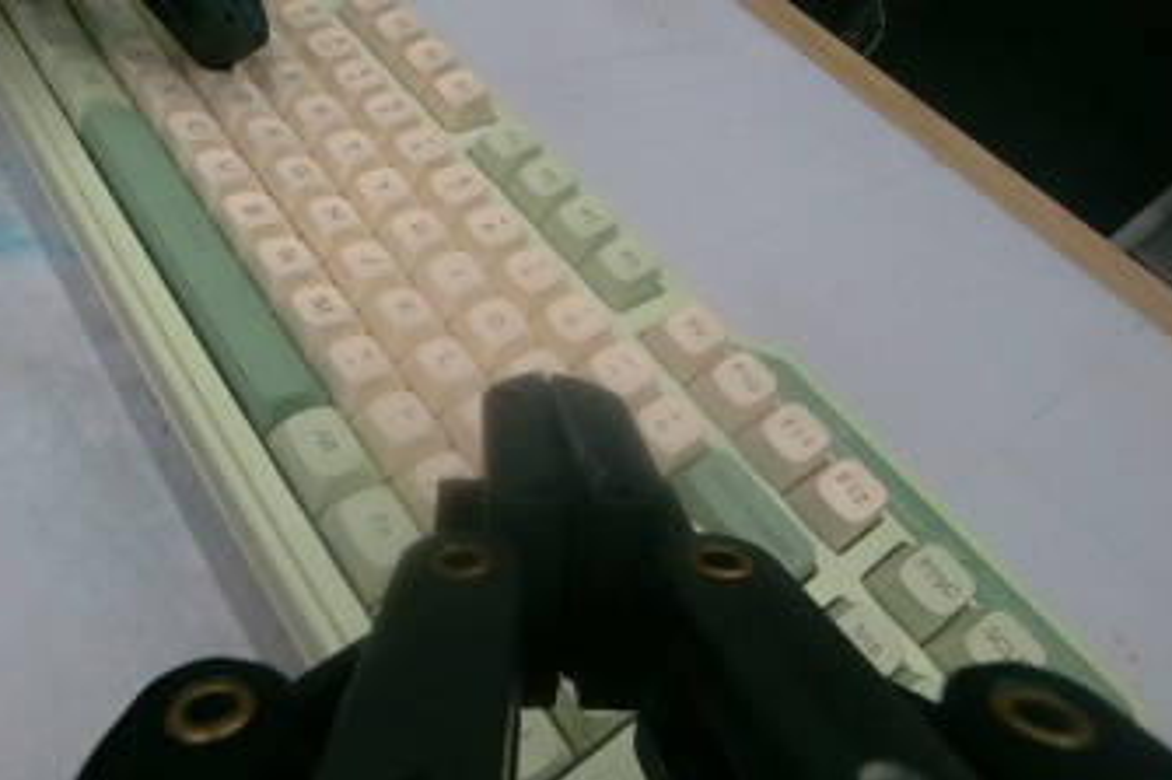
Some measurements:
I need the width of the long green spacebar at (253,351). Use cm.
1.8

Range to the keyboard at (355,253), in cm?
20.2

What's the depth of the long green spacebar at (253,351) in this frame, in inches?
7.0

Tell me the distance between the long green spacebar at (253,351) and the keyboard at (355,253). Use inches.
1.6

